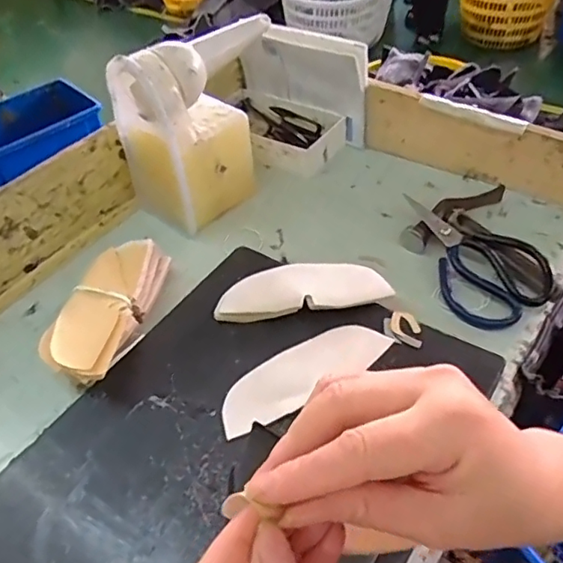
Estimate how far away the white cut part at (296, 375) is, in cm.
48.4
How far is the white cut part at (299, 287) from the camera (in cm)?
53.9
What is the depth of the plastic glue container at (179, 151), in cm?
65.3
